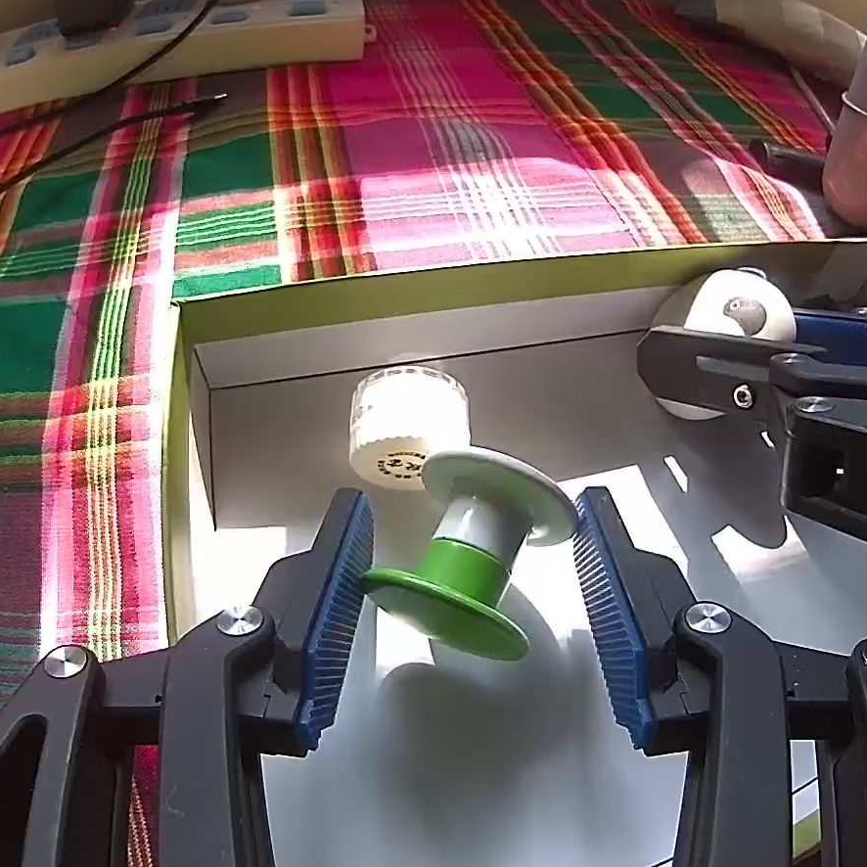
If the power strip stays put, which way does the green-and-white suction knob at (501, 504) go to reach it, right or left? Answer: Left.
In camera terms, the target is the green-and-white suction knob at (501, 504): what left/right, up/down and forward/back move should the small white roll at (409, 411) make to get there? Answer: Right: 1.9 centimeters, down: 1.6 centimeters, back: 1.5 centimeters.
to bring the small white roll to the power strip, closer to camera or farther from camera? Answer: Farther.
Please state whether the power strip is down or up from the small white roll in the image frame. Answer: Up.
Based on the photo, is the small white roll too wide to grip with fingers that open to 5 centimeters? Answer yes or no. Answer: No.
